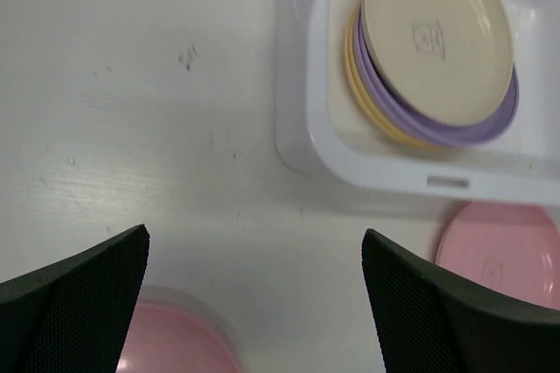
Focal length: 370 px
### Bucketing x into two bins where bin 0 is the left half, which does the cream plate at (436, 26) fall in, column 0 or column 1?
column 1

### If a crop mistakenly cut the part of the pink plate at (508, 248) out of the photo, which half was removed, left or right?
right

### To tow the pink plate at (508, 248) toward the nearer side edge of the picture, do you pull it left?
no

